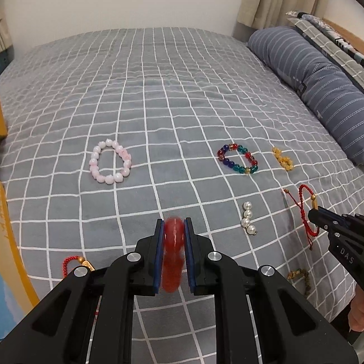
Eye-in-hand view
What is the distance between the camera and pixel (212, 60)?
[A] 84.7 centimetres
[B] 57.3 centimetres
B

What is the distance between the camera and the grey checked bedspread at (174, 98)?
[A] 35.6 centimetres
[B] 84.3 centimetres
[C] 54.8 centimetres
A

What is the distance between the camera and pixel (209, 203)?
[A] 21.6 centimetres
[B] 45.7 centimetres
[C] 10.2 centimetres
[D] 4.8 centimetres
A

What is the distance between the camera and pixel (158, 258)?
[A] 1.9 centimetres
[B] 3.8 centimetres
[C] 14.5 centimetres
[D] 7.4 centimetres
D

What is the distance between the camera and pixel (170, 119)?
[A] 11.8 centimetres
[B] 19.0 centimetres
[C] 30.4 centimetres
C

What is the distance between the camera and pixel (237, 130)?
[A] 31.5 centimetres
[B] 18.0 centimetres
A

